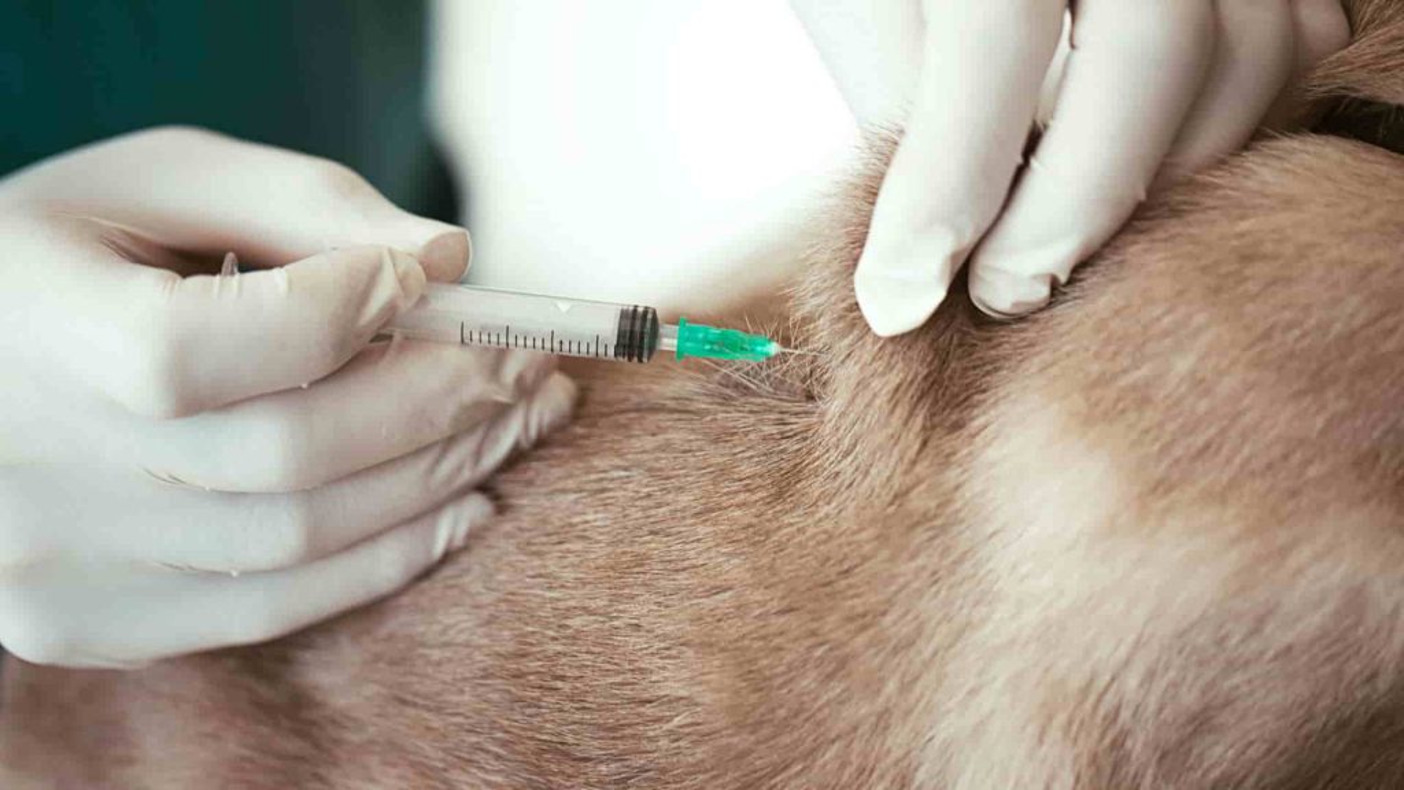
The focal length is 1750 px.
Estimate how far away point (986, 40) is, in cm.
25.3
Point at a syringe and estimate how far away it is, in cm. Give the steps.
Position in the image: (566, 328)
Edges: (401, 314), (779, 347)
Apparent size = √((779 − 401)² + (347 − 314)²) = 379 px
True size ≈ 6.7 cm
Depth = focal length × true size ÷ apparent size = 1750 × 6.7 ÷ 379 = 30.9 cm
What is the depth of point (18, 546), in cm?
32.1
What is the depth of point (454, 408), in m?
0.315
